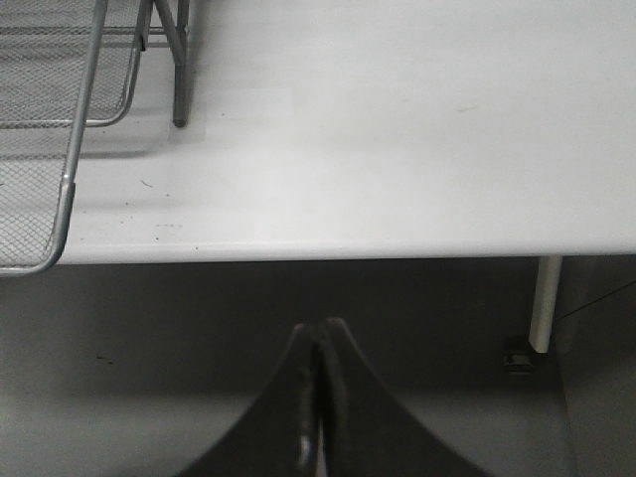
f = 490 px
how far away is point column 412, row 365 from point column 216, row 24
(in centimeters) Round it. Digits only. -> 82
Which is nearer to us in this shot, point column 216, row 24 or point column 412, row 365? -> point column 216, row 24
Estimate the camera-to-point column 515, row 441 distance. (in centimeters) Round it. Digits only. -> 99
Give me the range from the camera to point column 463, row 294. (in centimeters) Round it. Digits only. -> 110
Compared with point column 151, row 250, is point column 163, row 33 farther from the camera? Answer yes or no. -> Yes.
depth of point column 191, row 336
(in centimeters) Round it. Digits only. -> 108
